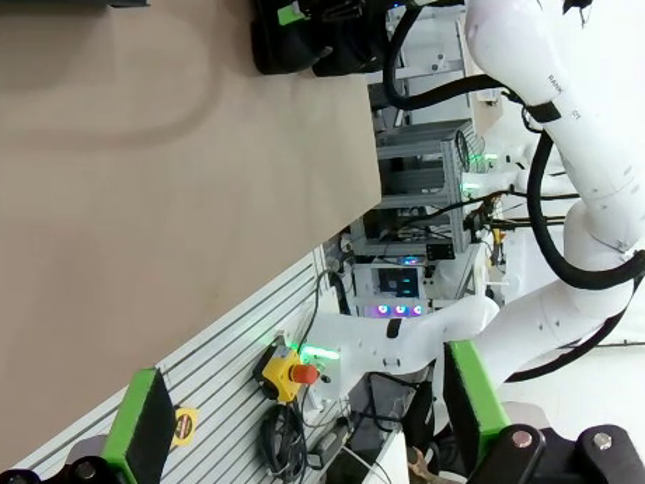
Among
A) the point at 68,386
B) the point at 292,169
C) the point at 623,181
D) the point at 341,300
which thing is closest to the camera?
the point at 68,386

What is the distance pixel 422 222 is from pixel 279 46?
2242mm

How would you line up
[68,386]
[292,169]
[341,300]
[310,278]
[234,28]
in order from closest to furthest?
1. [68,386]
2. [234,28]
3. [292,169]
4. [310,278]
5. [341,300]

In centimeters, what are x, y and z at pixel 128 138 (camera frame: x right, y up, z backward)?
(-19.8, 10.6, -48.9)

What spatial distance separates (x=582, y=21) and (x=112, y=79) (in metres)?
3.445

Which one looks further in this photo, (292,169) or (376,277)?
(376,277)

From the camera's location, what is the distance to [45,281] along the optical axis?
1.320ft

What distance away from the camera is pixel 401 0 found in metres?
0.572

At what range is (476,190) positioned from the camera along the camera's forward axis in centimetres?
266.7

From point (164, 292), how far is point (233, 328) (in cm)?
34.7

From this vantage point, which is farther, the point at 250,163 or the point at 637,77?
the point at 637,77

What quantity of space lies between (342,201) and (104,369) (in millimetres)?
586

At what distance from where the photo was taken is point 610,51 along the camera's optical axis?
3096mm

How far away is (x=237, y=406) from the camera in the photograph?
87.6 centimetres

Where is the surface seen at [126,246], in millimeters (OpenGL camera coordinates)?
(-197, -5, -490)

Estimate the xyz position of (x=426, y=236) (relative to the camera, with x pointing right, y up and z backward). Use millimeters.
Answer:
(590, 29, -2846)

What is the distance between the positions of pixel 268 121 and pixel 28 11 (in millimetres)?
399

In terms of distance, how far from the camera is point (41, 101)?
1.292 ft

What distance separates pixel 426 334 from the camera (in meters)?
0.941

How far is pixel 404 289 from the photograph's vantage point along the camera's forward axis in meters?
3.033

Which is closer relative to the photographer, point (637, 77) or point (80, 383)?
point (80, 383)

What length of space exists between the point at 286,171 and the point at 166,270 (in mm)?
291

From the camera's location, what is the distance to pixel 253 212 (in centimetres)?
68.9
